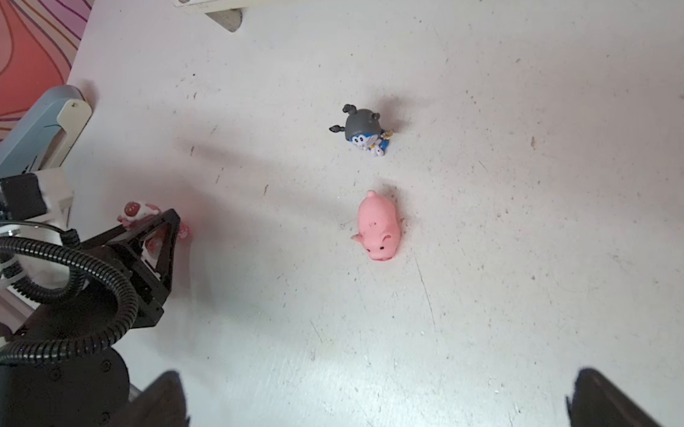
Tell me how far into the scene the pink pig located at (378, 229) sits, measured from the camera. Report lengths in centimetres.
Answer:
Approx. 31.7 centimetres.
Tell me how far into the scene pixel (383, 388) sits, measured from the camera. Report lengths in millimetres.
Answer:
Approx. 326 millimetres.
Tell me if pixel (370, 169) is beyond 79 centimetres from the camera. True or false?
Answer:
False.
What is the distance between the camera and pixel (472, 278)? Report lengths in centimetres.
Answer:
Approx. 30.0 centimetres.
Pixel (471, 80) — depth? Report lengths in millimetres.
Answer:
Approx. 317 millimetres.
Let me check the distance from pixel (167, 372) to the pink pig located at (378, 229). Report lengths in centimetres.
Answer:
Approx. 22.6 centimetres.
